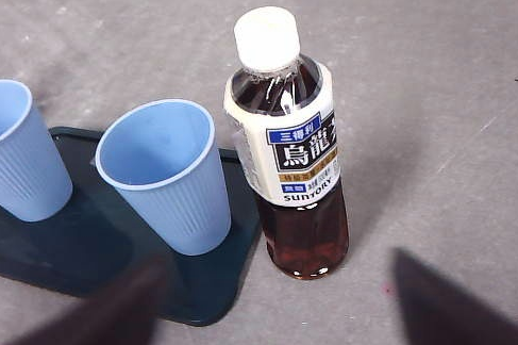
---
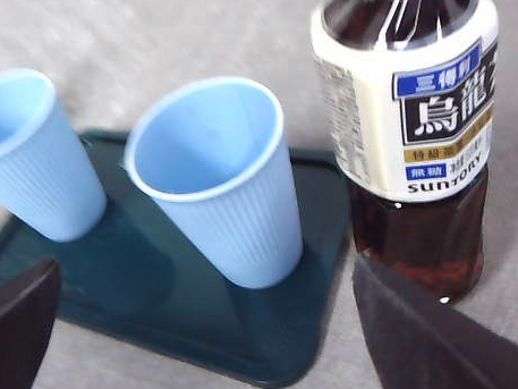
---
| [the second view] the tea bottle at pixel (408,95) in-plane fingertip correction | Right by 6.6 cm, up by 2.8 cm |
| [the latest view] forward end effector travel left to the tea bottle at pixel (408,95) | 6.0 cm |
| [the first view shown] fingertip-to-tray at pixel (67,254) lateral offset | Left by 17.4 cm |
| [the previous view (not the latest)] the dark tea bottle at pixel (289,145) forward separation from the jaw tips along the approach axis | 13.8 cm |
